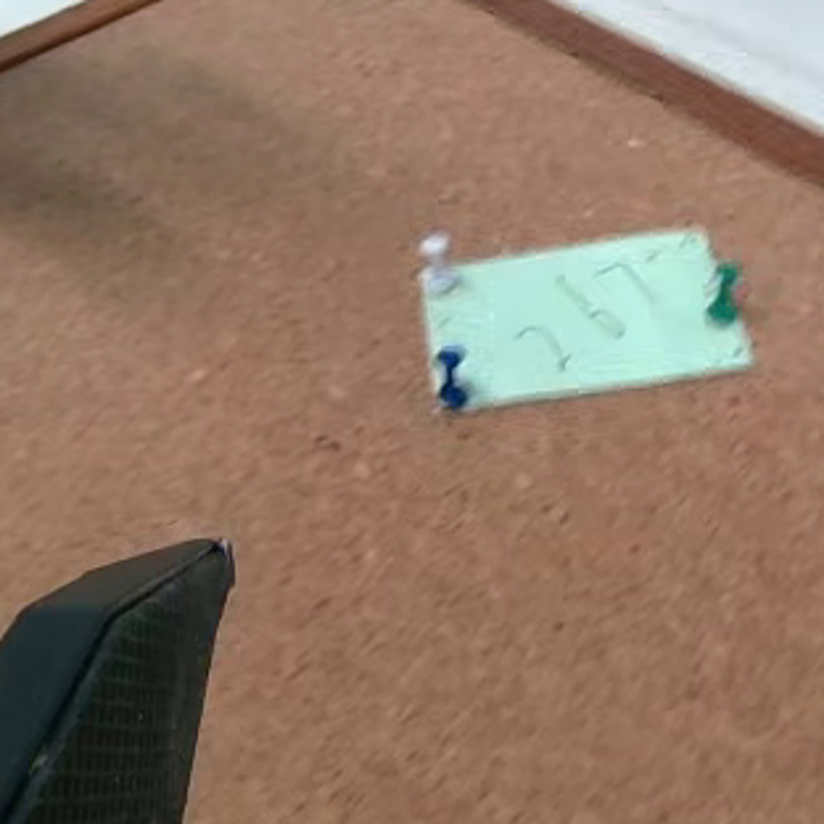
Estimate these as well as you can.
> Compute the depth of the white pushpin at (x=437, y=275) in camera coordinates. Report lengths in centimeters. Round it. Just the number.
26
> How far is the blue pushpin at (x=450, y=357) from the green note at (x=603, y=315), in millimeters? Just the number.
40
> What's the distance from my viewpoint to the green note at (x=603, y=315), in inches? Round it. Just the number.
10
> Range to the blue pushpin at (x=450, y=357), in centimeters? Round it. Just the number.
24
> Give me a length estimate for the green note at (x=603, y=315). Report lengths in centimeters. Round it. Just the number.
7
